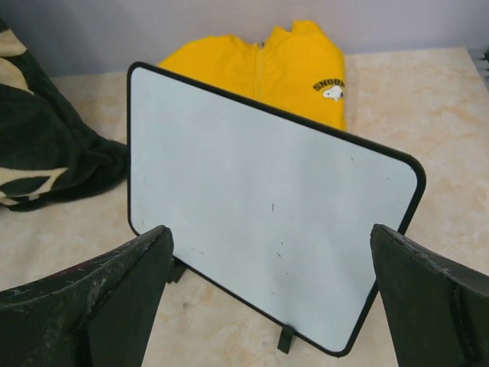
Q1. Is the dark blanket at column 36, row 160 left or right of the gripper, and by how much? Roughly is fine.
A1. 32 cm left.

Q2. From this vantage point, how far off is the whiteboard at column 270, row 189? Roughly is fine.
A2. 29 cm.

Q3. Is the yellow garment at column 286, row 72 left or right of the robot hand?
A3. Right.

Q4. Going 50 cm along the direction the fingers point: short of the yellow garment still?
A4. No.

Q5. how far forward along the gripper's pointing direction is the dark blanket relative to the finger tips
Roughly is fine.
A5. 23 cm.

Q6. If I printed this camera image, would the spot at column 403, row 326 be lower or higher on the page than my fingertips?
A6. Lower.

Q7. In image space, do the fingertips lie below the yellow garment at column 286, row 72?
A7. Yes.

